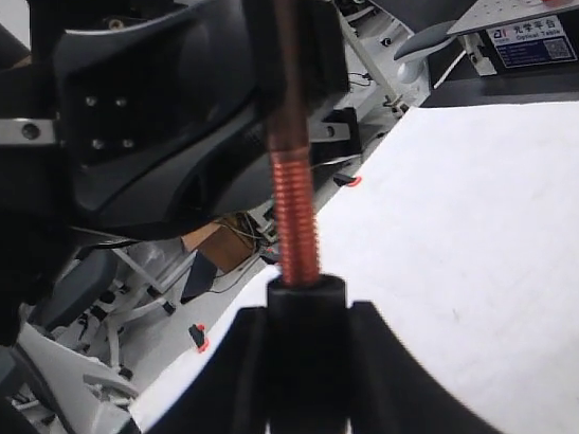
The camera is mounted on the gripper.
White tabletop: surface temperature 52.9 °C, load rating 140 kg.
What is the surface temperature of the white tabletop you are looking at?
52.9 °C
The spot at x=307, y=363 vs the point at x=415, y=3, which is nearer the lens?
The spot at x=307, y=363
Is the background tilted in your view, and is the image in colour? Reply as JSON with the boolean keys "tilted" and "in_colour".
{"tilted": true, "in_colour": true}
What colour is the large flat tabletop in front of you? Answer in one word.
White
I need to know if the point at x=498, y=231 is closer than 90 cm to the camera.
Yes
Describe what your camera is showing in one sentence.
A tilted view of a room shows a white tabletop with black gripper parts and a reddish ribbed rod close to the camera, and a sign reading "Optical Table" at the upper right.
